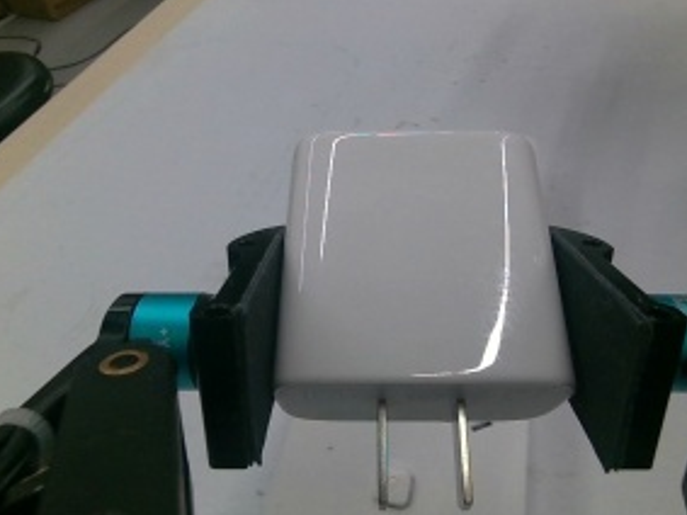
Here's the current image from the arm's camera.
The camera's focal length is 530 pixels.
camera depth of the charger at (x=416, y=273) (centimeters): 9
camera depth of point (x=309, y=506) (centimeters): 18
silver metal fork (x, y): silver metal fork not found
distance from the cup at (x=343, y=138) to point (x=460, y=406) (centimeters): no cup in view
